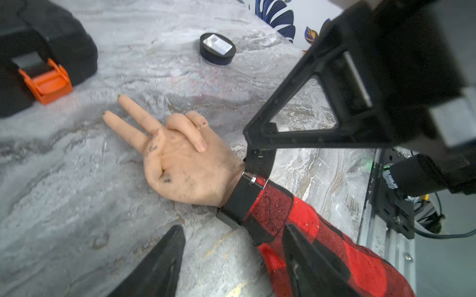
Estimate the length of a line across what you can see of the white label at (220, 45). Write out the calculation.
Actual span: about 5.4 cm
Endpoints: (207, 37), (228, 50)
Span in pixels = sqrt((228 - 207)^2 + (50 - 37)^2) = 25 px
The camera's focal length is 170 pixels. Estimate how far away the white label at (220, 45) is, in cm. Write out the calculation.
Depth = focal length * actual span / span in pixels = 170 * 5.4 / 25 = 36.7 cm
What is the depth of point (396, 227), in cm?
27.7
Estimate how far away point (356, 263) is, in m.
0.158
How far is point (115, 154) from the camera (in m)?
0.205
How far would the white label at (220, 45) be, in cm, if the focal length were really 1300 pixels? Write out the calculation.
Depth = focal length * actual span / span in pixels = 1300 * 5.4 / 25 = 280.8 cm
